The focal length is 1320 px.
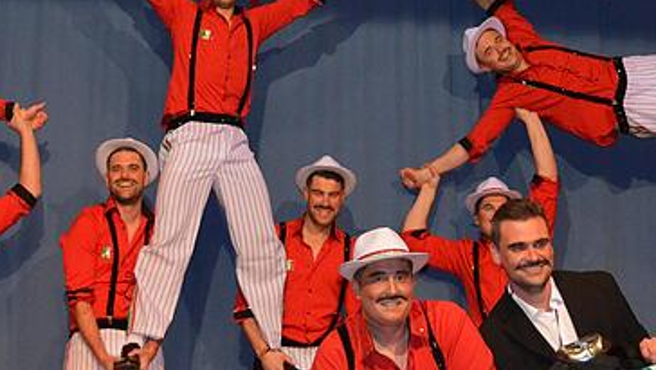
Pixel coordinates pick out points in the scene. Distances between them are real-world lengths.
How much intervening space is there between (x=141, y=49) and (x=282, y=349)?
1651mm

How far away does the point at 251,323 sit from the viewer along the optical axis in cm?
569

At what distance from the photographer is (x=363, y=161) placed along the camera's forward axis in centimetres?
636

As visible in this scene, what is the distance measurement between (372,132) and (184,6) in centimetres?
111

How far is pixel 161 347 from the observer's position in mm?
5690

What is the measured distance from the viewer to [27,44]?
20.3ft

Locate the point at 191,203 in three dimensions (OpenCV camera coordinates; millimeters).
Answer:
(-588, 77, 5692)

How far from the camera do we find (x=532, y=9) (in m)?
6.79

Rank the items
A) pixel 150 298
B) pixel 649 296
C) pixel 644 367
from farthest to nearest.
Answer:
1. pixel 649 296
2. pixel 150 298
3. pixel 644 367

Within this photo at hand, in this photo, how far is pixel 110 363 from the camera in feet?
17.6

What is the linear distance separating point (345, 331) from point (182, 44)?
2.54 meters

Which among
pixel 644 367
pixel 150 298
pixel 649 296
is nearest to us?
pixel 644 367

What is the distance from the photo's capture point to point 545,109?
6.43 m

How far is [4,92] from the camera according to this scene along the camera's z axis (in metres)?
6.11

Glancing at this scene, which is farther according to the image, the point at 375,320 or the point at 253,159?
the point at 253,159

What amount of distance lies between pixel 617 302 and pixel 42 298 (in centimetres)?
290

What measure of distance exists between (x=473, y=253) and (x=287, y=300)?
0.91 metres

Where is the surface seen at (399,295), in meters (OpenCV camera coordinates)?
(0.19, 0.30, 3.58)

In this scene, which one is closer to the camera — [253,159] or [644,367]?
[644,367]

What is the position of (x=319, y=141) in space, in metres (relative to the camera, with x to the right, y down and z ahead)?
(-0.04, -0.21, 6.34)

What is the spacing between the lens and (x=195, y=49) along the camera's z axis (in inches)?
233

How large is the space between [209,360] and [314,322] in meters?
0.55
